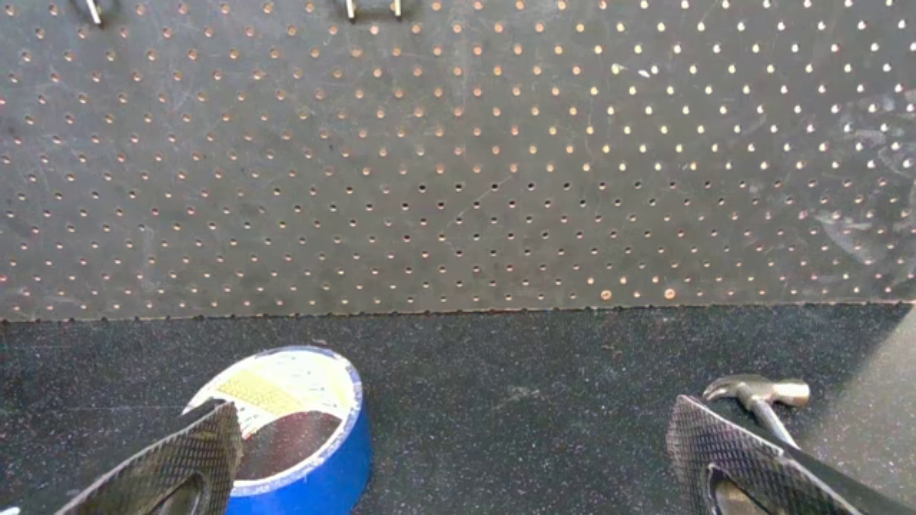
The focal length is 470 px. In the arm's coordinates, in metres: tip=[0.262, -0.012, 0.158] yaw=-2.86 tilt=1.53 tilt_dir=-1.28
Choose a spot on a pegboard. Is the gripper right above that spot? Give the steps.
Pegboard: pixel (504, 155)
Spot straight below the gripper: below the picture
Gap right in the picture ~ 0.028 m
Gap up in the picture ~ 0.248 m
Picture right, in the arm's axes = (cos(yaw), sin(yaw)) = (cos(-2.86), sin(-2.86)) = (-0.961, -0.278)
Picture up, in the arm's axes = (-sin(yaw), cos(yaw)) = (0.278, -0.961)
Move = gap right * picture right + gap up * picture up = 0.028 * (-0.961, -0.278) + 0.248 * (0.278, -0.961) = (0.042, -0.246) m
Target = tip + move = (0.262, -0.012) + (0.042, -0.246) = (0.304, -0.258) m
Distance to move = sqrt(0.042**2 + (-0.246)**2) = 0.250 m
Lined up (within 0.02 m)? 0.250 >= 0.02, so no
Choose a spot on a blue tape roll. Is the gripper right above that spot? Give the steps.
Blue tape roll: pixel (319, 487)
Spot straight below the gripper: below the picture
Gap right in the picture ~ -0.065 m
Gap up in the picture ~ 0.060 m
Picture right, in the arm's axes = (cos(yaw), sin(yaw)) = (cos(-2.86), sin(-2.86)) = (-0.961, -0.278)
Picture up, in the arm's axes = (-sin(yaw), cos(yaw)) = (0.278, -0.961)
Move = gap right * picture right + gap up * picture up = -0.065 * (-0.961, -0.278) + 0.060 * (0.278, -0.961) = (0.079, -0.040) m
Target = tip + move = (0.262, -0.012) + (0.079, -0.040) = (0.341, -0.052) m
Distance to move = sqrt(0.079**2 + (-0.040)**2) = 0.089 m
Lined up (within 0.02 m)? 0.089 >= 0.02, so no
